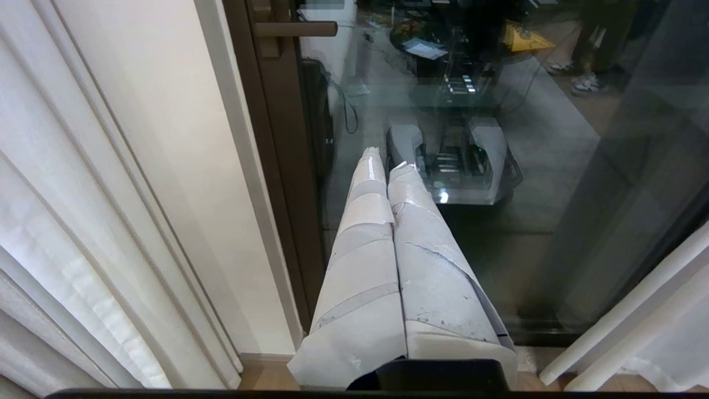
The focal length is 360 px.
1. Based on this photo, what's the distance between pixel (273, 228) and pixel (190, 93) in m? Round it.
Around 0.41 metres, point to point.
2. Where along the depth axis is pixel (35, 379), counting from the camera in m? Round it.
The depth is 0.80 metres.
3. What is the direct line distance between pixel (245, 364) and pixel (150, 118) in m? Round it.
roughly 0.95 metres
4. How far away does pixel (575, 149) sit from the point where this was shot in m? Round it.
Its depth is about 0.71 metres.
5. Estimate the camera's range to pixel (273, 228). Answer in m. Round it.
Maybe 0.89 metres.
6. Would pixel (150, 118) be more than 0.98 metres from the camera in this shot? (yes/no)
no
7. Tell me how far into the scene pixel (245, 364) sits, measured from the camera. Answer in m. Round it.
Around 1.25 metres.
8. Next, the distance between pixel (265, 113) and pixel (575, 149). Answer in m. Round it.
Just about 0.61 metres.
